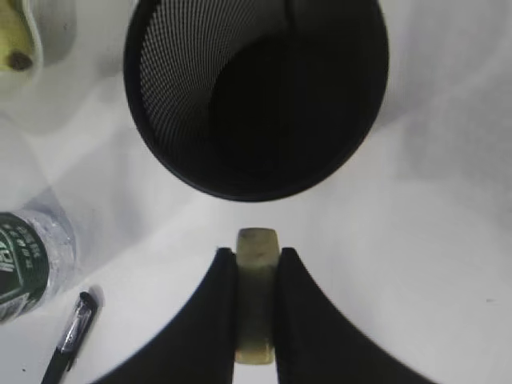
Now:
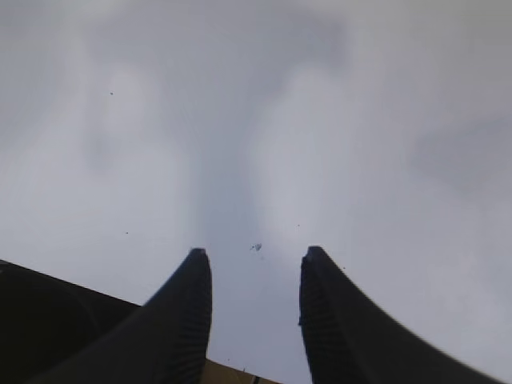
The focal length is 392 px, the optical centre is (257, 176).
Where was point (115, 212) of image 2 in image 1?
out of view
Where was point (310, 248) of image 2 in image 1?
on the gripper
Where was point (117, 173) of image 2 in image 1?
out of view
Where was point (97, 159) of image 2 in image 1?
out of view
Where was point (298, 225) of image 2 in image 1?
out of view
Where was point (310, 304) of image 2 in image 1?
on the gripper
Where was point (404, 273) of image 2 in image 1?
out of view
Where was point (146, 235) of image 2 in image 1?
out of view
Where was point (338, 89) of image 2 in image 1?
out of view
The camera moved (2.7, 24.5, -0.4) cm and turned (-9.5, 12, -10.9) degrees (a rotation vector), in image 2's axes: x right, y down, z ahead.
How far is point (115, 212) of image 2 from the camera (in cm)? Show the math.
In image 1: out of view, so can't triangulate
Depth ≈ 28.0 cm
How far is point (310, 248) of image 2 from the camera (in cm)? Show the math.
In image 1: it moves with the camera, so can't triangulate
Depth ≈ 27.4 cm
